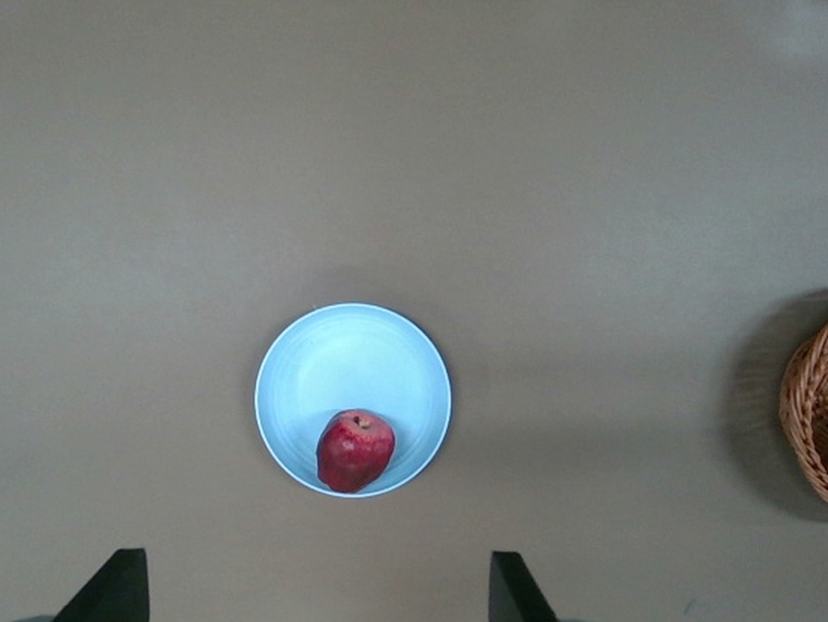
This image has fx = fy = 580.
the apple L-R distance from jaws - 0.4 inches to the right
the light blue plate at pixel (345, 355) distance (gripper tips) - 17.6 inches
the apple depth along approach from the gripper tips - 15.4 inches
